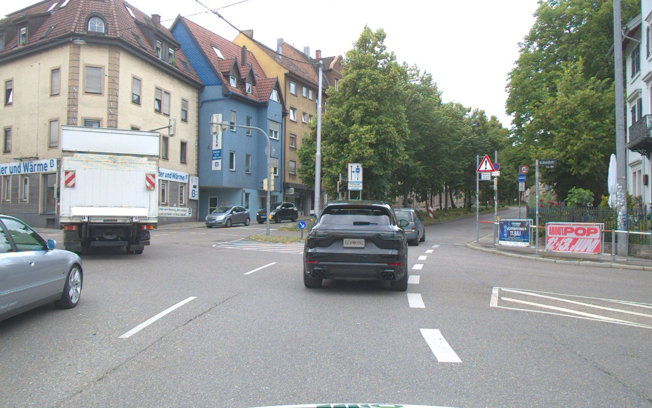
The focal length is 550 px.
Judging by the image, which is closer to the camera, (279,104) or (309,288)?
(309,288)

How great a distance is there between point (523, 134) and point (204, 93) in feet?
86.7

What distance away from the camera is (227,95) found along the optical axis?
45.7 meters

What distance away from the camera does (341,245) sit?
9386 mm

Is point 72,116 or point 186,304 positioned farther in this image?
point 72,116

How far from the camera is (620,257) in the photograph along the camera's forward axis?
18.6 metres

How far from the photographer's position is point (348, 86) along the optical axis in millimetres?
36817

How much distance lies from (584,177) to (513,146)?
9.62 metres

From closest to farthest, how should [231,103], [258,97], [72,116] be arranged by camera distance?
[72,116]
[231,103]
[258,97]

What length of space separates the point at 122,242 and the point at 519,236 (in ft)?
44.5

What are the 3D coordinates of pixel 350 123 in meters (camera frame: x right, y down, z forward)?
(1.29, -4.84, 35.97)

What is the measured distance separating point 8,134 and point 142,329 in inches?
1531

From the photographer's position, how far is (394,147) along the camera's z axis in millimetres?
35161

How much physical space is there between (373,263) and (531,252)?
12374mm

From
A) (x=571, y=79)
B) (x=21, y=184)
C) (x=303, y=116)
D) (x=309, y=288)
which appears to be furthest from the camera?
(x=303, y=116)

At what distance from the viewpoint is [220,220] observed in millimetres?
37352

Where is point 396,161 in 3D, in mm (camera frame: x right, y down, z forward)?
(4174, -2390, 34967)

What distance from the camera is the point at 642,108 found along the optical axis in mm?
28315

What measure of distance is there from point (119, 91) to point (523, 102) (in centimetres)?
2861

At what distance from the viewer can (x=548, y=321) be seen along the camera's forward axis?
7.63 meters

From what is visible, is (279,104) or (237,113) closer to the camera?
(237,113)

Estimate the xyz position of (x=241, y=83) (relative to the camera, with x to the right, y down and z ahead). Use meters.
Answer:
(-8.03, -9.92, 48.82)

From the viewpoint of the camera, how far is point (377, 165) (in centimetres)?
3460
